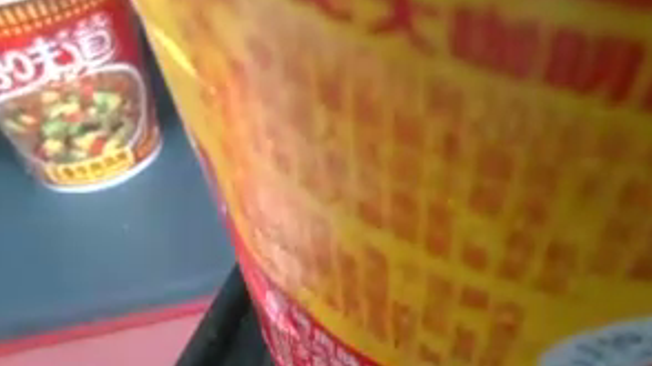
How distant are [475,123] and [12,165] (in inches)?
15.93

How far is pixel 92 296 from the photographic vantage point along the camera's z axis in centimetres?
31.9

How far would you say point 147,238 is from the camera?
34.3 cm

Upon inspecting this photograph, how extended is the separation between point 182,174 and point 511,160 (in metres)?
0.348

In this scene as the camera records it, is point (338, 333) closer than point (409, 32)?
No

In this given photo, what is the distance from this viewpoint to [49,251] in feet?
1.130

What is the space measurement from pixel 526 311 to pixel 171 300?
28.3 cm

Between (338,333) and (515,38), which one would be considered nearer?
(515,38)

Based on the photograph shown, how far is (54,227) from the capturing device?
0.357 m

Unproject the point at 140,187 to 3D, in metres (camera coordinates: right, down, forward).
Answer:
(-0.091, 0.003, 0.373)

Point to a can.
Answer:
(593, 171)

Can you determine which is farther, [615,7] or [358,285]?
[358,285]

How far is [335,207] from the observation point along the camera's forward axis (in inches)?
1.86

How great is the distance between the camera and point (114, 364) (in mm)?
321

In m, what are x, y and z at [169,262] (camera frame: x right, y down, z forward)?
(-0.068, 0.036, 0.329)

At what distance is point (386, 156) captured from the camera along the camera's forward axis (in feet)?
0.138

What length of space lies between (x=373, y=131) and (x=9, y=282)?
12.86 inches

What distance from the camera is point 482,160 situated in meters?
0.039
